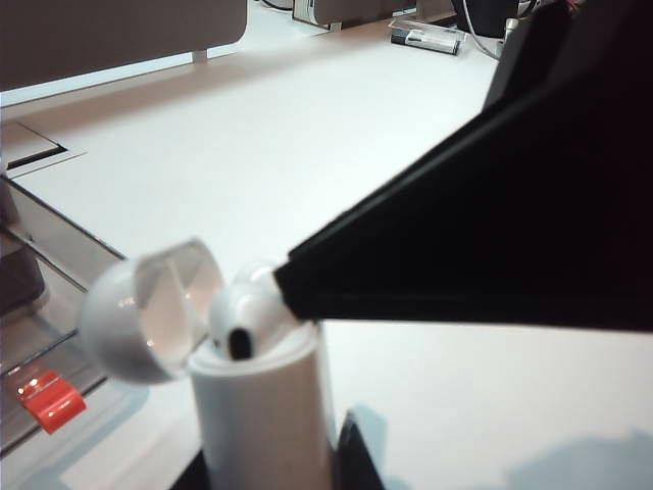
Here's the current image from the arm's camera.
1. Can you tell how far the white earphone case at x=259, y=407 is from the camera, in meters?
0.068
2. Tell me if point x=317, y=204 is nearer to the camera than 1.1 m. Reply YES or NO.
YES
